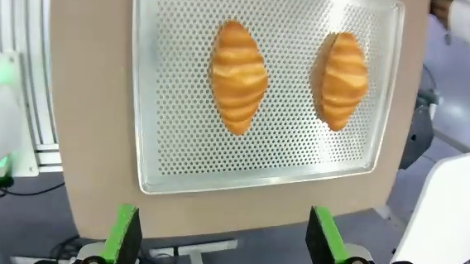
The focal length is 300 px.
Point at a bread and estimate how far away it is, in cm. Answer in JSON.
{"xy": [237, 72], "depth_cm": 34.5}
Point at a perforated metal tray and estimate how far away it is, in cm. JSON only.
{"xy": [188, 152], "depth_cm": 41.7}
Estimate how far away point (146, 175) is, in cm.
41.4
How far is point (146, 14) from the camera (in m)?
0.340
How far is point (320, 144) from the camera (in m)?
0.464
